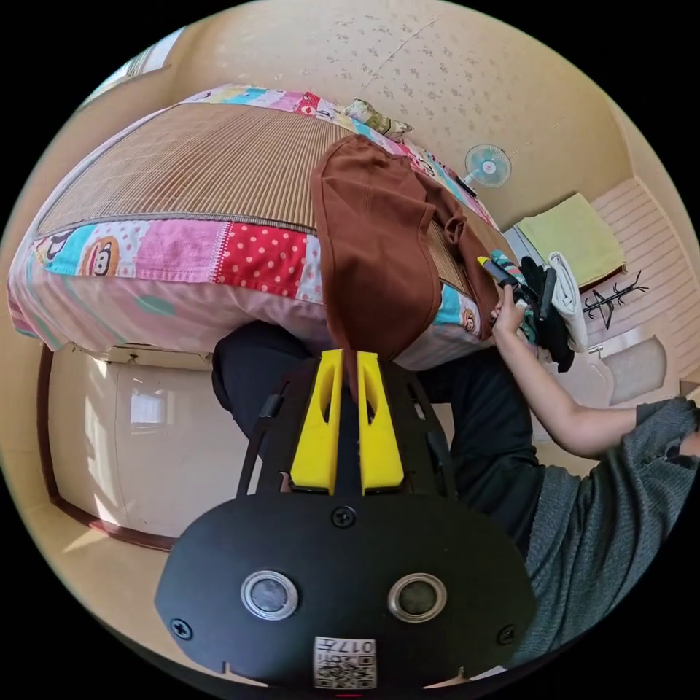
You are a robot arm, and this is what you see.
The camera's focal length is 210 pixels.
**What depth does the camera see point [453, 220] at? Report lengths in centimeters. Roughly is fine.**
45 cm

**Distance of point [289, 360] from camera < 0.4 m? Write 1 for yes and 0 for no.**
1

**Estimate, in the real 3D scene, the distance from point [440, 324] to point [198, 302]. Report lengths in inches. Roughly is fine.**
17 in

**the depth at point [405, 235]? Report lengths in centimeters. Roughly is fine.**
38 cm

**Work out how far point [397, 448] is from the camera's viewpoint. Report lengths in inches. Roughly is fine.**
3 in

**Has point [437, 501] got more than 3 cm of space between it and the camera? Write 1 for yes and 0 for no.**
1

